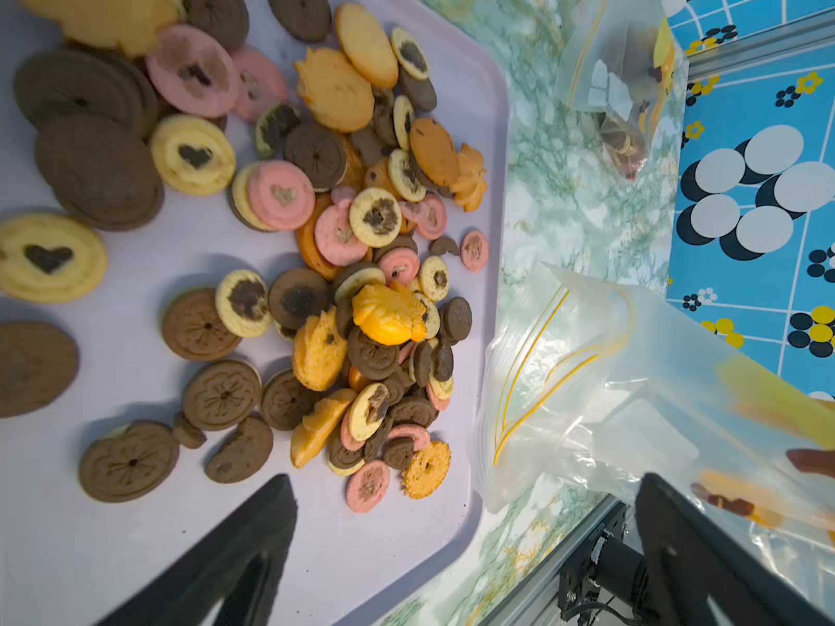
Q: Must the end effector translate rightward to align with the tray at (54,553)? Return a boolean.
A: False
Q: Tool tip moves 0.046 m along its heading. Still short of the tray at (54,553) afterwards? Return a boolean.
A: False
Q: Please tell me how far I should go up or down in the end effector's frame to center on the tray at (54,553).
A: Down by 0.061 m
